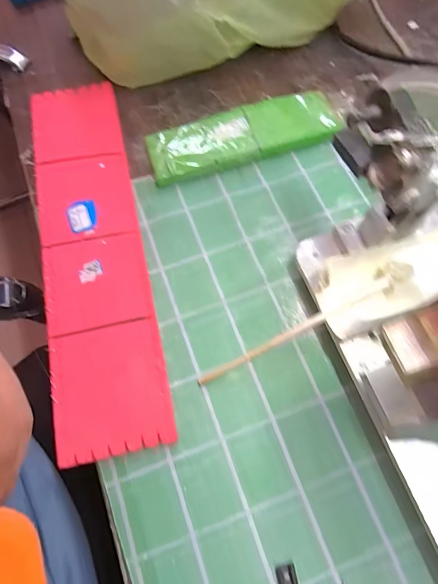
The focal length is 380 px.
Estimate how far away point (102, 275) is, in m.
0.306
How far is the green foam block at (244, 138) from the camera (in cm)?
34.9
